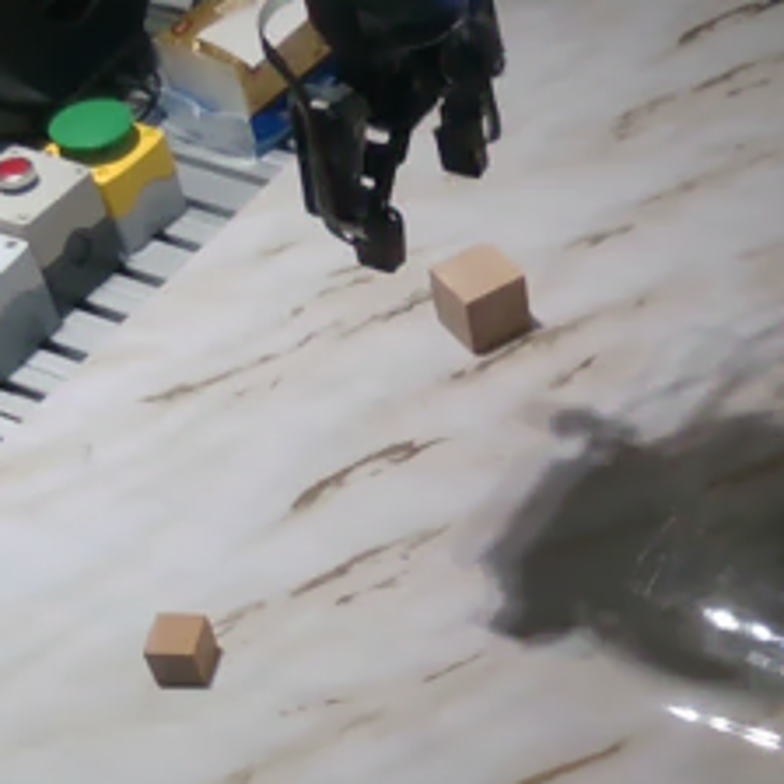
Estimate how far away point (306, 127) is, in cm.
74.1
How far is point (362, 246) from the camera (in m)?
0.80
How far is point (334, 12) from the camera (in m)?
0.73
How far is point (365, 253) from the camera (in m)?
0.81
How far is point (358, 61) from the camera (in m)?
0.74
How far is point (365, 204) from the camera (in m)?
0.78
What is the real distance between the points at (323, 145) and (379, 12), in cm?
6.5
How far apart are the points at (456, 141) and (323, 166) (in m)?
0.13
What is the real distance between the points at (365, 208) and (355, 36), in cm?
8.4
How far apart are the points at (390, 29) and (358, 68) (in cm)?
2.6
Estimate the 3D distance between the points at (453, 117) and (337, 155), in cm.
12.3
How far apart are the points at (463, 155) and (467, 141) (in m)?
0.01
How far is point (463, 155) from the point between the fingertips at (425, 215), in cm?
4.4
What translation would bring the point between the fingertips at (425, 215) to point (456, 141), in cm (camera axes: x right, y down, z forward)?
1.5, -4.2, 1.3
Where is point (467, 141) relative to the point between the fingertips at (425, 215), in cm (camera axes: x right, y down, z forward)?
2.1, -4.1, 0.9
